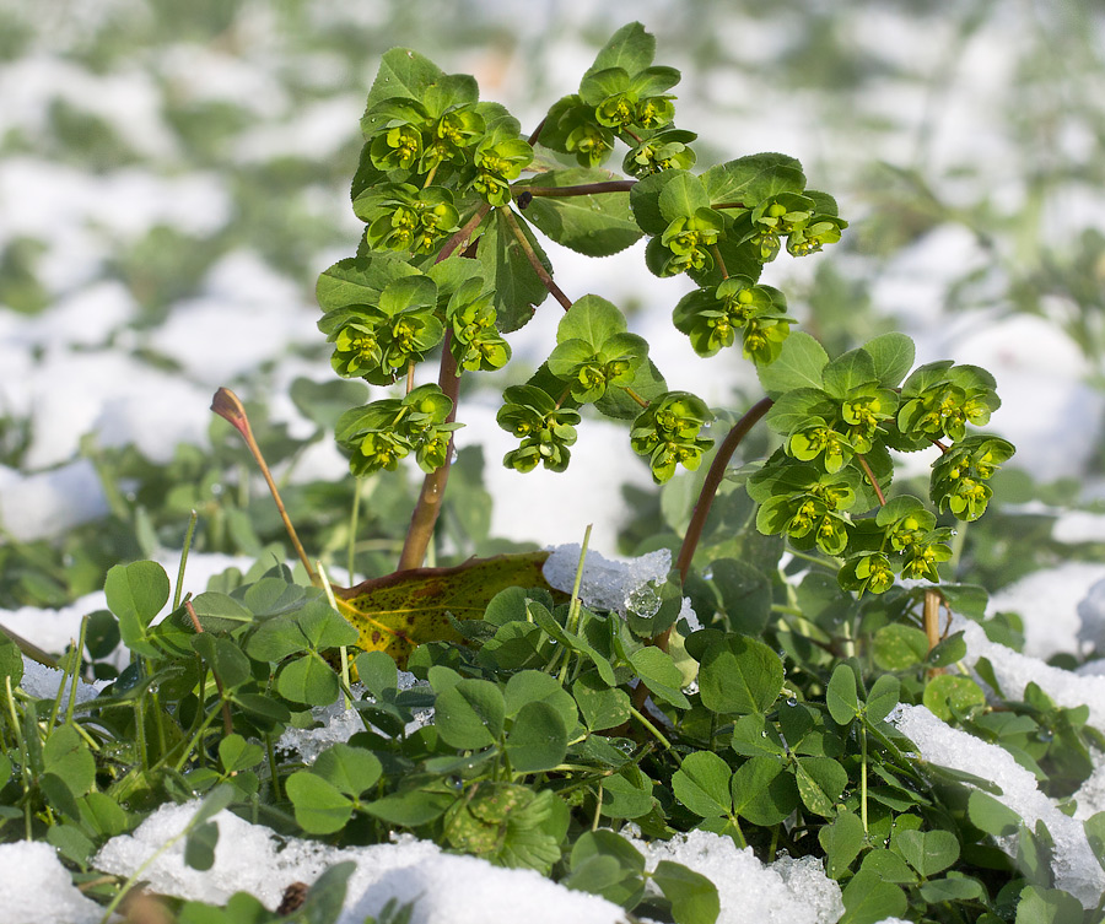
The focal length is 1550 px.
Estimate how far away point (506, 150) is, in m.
0.200
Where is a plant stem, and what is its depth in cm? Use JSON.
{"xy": [435, 477], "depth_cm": 22.4}
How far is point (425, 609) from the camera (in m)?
0.229
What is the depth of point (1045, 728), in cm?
24.0
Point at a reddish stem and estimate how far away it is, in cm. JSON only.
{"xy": [715, 484], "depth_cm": 21.4}
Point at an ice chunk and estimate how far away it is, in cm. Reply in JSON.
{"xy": [610, 578], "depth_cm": 23.1}
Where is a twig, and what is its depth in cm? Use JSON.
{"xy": [243, 427], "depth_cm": 22.7}
